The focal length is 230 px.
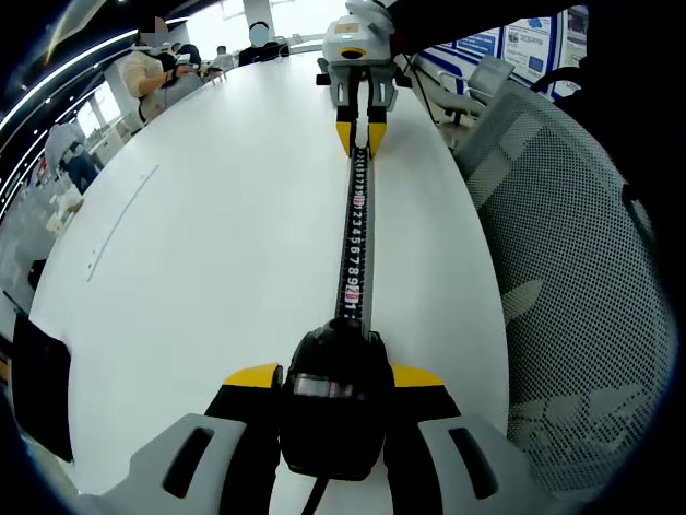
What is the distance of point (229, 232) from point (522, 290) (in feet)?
1.05

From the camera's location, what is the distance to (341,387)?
3.08 inches

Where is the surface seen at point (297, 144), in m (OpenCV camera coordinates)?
(-0.070, -0.174, 0.323)

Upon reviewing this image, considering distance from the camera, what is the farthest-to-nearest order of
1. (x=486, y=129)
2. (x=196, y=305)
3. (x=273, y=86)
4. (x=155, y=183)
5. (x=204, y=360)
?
(x=273, y=86), (x=155, y=183), (x=486, y=129), (x=196, y=305), (x=204, y=360)

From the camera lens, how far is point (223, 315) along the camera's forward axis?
181mm

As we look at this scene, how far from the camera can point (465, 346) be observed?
0.515 feet

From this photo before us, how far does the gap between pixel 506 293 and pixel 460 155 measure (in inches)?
8.08

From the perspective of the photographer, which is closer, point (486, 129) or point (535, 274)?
point (535, 274)

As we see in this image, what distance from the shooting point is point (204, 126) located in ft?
1.45

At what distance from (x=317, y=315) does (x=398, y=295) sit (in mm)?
68

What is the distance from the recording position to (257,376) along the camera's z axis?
0.298ft

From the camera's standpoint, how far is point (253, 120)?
40.4 centimetres

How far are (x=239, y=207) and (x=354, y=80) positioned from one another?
225 mm

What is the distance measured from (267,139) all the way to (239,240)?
0.723 ft

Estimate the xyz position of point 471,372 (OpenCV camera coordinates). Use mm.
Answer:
(101, 90, 145)

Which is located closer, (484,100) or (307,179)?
(307,179)

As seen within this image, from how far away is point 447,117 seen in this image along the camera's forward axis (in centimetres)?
152.2

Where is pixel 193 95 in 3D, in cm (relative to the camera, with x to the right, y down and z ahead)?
(-76.9, -84.2, 78.7)

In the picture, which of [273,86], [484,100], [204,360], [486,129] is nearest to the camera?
[204,360]

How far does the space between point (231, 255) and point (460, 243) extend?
0.23 metres

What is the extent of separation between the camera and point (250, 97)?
0.52m

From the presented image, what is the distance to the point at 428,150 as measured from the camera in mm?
301

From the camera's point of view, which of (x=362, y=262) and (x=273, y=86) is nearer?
(x=362, y=262)
